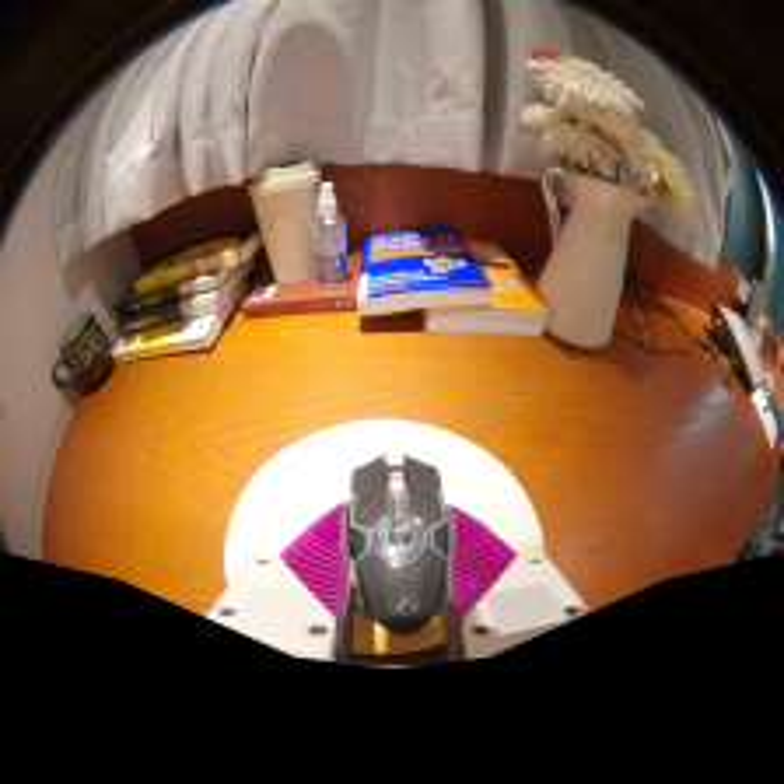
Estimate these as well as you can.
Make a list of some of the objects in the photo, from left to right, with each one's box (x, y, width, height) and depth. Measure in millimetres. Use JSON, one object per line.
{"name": "yellow black book", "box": [133, 238, 109, 56], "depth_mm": 316}
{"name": "white round mat", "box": [224, 420, 318, 161], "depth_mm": 223}
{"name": "red book", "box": [242, 252, 118, 66], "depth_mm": 365}
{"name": "white travel cup", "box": [248, 161, 70, 123], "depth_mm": 283}
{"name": "clear spray bottle", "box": [312, 182, 34, 105], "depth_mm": 314}
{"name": "blue book", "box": [357, 224, 137, 91], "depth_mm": 345}
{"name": "orange book", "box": [424, 238, 122, 98], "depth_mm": 324}
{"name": "white pitcher vase", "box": [536, 168, 115, 182], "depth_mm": 288}

